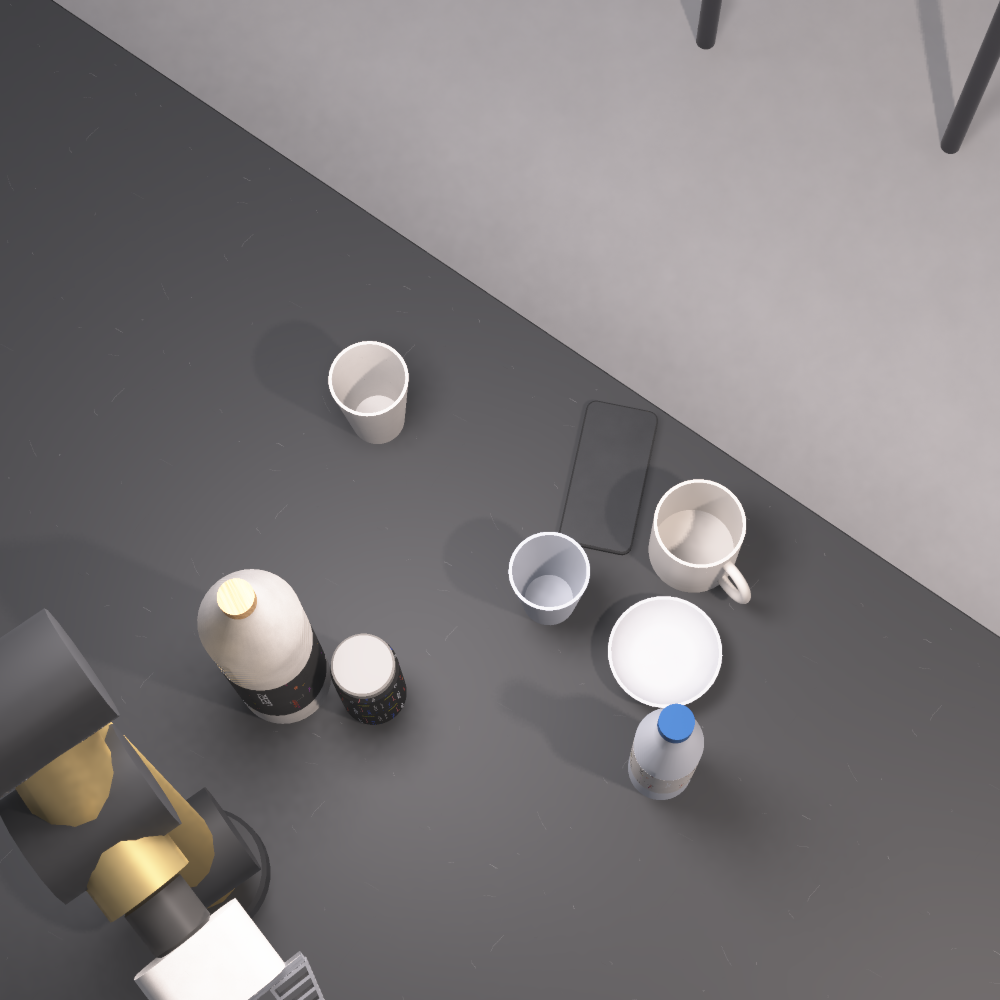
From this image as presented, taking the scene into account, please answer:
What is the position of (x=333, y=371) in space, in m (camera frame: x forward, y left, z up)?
(1.816, 0.156, 0.120)

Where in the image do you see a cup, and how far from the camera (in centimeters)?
[549, 576], 186.3 centimeters

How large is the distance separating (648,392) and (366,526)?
0.84 meters

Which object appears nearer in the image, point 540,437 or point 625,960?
point 625,960

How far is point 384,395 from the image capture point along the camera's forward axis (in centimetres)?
191.9

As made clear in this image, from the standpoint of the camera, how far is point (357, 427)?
1859 mm

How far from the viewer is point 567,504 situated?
1.88 metres

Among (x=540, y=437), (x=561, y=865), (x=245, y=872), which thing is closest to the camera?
(x=245, y=872)

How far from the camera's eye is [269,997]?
5.761ft

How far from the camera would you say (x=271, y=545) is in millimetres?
1882

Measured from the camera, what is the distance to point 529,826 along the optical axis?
70.74 inches

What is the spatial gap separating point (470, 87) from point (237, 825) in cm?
136.6

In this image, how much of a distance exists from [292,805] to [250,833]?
0.186 ft

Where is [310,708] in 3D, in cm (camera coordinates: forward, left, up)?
(181.1, 17.7, -19.4)

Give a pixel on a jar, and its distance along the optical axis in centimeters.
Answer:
[368,679], 170.9 centimeters

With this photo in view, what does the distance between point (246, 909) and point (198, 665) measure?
242mm

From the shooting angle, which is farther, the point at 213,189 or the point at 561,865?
the point at 213,189

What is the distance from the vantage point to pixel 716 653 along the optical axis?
1.81m

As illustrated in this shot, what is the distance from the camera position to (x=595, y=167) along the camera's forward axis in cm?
274.5
